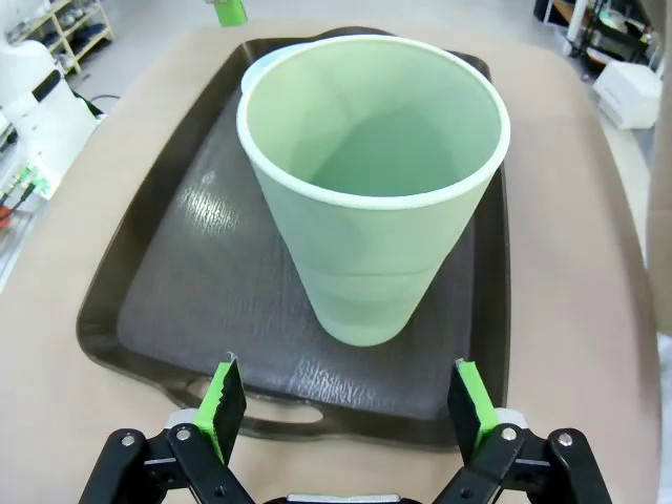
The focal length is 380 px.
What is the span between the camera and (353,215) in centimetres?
9.6

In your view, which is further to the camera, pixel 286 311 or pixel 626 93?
pixel 626 93

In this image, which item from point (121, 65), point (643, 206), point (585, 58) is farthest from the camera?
point (121, 65)

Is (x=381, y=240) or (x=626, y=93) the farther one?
(x=626, y=93)

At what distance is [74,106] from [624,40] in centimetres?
245.8

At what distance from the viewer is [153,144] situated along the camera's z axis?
0.35 meters

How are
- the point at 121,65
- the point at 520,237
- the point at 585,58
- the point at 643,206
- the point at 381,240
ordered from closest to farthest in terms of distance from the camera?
the point at 381,240
the point at 520,237
the point at 643,206
the point at 585,58
the point at 121,65

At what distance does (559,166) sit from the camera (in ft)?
1.00

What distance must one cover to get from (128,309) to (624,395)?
0.36 m

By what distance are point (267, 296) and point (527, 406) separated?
18.5 centimetres

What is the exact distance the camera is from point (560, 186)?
293 mm

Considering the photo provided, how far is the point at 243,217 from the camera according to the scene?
0.938ft

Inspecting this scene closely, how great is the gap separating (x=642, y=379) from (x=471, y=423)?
0.21 meters

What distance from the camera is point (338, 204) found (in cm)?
9.3

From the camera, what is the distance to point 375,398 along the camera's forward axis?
217mm

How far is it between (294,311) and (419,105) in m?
0.15

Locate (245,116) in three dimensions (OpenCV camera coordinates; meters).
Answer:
(-0.030, -0.045, 0.110)

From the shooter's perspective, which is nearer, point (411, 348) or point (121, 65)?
point (411, 348)

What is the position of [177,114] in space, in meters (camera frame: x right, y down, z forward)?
(-0.177, -0.158, 0.367)

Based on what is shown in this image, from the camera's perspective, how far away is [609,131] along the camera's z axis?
1.54 meters

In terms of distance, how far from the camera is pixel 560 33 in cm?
209.8

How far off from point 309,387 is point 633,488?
23.6 cm

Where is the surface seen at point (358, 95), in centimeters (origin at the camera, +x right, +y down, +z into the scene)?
(0.7, -7.0, 15.2)
